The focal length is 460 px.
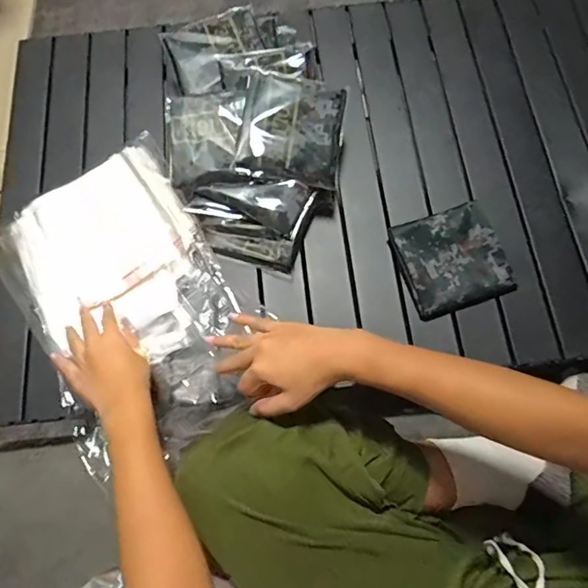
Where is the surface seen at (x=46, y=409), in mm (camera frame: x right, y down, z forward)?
(-298, 139, 556)

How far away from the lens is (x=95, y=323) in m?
0.517

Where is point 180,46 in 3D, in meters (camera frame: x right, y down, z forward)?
(-0.156, -0.339, 0.632)

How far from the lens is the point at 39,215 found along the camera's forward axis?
613mm

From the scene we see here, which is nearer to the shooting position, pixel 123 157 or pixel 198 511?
pixel 198 511

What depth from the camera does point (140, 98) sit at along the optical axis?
2.310 ft

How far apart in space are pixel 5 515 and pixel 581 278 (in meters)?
0.760

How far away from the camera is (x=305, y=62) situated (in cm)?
60.0

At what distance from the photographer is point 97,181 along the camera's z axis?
0.628m

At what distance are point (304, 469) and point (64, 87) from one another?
2.124 ft

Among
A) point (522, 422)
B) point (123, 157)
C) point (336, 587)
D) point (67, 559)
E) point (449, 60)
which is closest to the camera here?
point (522, 422)

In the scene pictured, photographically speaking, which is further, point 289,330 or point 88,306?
point 88,306

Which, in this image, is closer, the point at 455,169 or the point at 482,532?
the point at 482,532

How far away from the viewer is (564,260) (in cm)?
59.2

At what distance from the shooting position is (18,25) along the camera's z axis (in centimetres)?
139.6

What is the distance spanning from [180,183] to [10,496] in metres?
0.428

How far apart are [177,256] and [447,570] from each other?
1.498 feet

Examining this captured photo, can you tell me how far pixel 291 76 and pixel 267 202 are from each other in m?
0.172

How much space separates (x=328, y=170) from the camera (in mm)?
569

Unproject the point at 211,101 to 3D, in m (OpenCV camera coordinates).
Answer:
(-0.106, -0.250, 0.598)

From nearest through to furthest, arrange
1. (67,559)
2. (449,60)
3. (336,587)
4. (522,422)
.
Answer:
(522,422)
(336,587)
(67,559)
(449,60)

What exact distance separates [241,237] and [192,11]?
1055mm

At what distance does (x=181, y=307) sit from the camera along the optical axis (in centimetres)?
57.7
